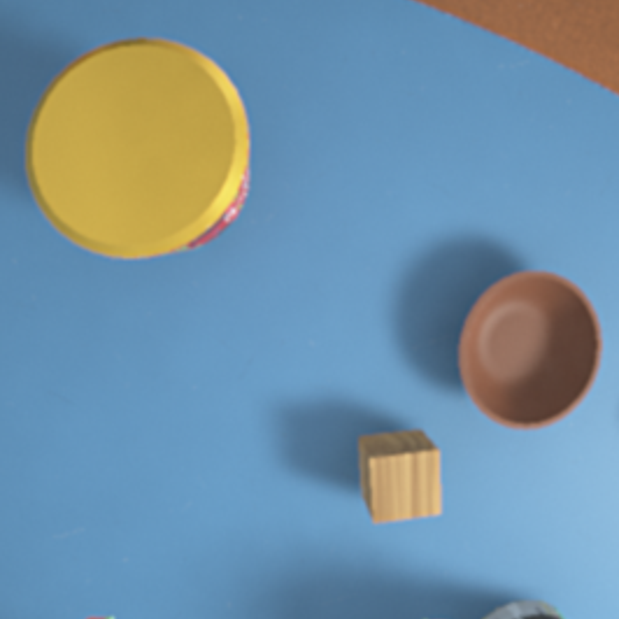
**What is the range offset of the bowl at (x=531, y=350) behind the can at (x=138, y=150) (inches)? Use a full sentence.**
The depth gap between the can at (x=138, y=150) and the farther bowl at (x=531, y=350) is 5.2 in.

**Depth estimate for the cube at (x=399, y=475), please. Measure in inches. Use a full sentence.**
Relative to the camera, the cube at (x=399, y=475) sits at a depth of 11.4 in.

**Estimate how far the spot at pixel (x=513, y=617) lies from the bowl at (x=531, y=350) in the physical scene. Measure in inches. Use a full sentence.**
The straight-line distance between the bowl at (x=531, y=350) and the spot at pixel (x=513, y=617) is 6.2 in.

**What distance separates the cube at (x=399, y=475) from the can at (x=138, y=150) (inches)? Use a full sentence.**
The can at (x=138, y=150) lies at a distance from the cube at (x=399, y=475) of about 7.5 in.

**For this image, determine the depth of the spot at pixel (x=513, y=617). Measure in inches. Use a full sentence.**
The depth of the spot at pixel (x=513, y=617) is 12.8 in.

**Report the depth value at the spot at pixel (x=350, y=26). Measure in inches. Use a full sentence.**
The camera is separated from the spot at pixel (x=350, y=26) by 11.7 in.

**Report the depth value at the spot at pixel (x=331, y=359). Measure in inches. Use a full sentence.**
In camera coordinates, the spot at pixel (x=331, y=359) has a depth of 12.4 in.

